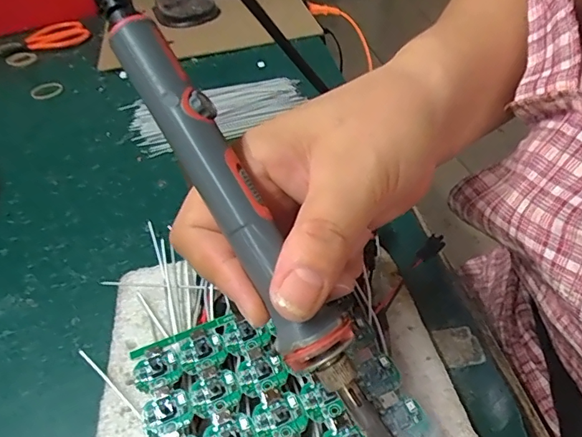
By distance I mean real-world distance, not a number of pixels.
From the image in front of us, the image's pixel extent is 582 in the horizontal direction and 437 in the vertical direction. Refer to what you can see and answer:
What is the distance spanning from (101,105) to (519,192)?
418 millimetres

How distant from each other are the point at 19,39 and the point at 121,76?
20.6 cm

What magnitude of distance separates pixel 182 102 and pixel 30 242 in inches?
9.18

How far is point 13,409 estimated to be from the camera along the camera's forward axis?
0.243 m

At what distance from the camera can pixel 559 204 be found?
199 millimetres

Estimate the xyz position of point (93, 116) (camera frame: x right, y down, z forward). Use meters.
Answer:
(-0.193, -0.099, 0.482)

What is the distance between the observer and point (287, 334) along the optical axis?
162mm

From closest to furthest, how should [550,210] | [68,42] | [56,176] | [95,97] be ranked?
1. [550,210]
2. [56,176]
3. [95,97]
4. [68,42]

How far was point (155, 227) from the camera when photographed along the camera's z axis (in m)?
0.339

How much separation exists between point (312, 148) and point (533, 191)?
10.7cm

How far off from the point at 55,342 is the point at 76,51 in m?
0.471

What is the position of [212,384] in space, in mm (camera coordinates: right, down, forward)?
(-34, 73, 212)

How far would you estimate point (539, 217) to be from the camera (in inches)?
8.05

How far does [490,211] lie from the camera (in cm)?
23.8

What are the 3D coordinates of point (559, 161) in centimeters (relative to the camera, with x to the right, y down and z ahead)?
(11.8, -2.5, 21.3)

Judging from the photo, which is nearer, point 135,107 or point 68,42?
point 135,107

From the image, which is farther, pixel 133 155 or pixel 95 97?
pixel 95 97

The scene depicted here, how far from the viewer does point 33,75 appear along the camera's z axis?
1.841 feet

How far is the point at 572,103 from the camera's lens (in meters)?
0.218

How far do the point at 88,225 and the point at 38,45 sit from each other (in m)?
0.406

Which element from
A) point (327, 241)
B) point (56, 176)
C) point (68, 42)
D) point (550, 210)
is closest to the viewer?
point (327, 241)

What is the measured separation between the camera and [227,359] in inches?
8.71

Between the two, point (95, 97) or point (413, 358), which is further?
point (95, 97)
